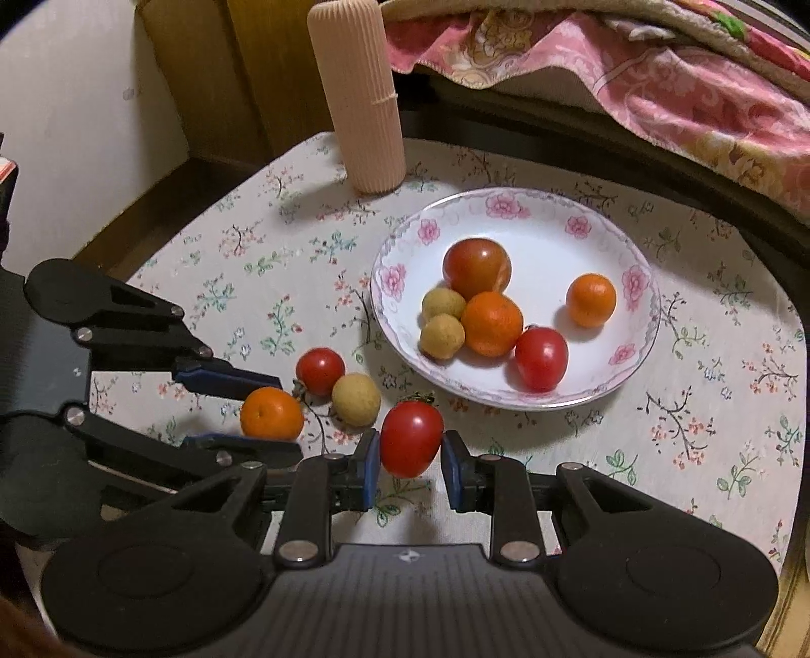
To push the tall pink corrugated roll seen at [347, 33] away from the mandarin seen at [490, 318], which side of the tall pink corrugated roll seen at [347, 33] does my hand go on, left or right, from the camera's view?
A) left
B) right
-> B)
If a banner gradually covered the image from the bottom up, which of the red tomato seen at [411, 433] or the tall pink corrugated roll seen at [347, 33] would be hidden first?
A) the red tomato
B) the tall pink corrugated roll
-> A)
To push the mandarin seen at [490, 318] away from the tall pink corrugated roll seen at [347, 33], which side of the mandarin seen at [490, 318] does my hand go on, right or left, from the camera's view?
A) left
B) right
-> A)
